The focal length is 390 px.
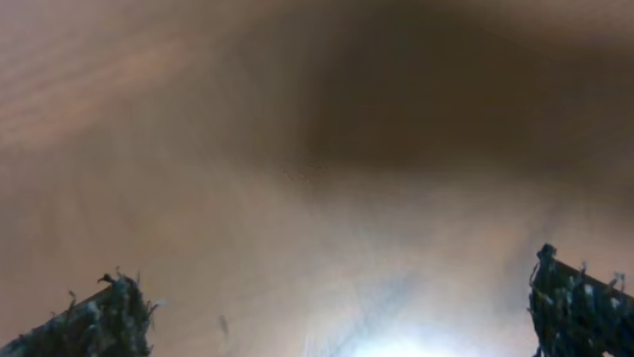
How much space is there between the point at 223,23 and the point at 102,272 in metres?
0.178

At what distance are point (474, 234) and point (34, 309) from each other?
0.279 m

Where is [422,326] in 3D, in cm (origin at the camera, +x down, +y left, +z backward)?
(8.0, -5.7, -20.9)

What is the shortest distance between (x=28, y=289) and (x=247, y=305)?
15.3 centimetres

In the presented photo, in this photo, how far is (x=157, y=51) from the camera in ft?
0.852

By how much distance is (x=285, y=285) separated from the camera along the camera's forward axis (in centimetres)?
22.6

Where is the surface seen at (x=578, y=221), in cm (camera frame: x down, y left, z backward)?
(2.3, -13.7, -19.9)

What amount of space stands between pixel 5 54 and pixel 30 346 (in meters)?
0.307

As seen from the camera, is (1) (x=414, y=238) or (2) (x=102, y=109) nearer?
(1) (x=414, y=238)

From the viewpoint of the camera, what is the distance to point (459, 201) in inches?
8.33

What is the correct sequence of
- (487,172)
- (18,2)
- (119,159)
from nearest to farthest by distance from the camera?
(487,172), (119,159), (18,2)

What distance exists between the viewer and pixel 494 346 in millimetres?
201

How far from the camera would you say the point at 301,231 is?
227 millimetres

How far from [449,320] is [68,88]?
0.943ft

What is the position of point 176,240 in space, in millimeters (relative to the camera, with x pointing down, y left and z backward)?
(38, 87, -242)

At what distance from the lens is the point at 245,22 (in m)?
0.249

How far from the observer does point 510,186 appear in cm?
20.7

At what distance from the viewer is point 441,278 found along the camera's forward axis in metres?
0.210

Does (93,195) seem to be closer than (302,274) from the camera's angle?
No

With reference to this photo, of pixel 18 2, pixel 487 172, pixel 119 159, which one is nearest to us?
pixel 487 172

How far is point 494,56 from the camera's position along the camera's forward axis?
215mm

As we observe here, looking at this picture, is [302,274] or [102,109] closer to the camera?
[302,274]

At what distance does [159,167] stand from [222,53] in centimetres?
8.4
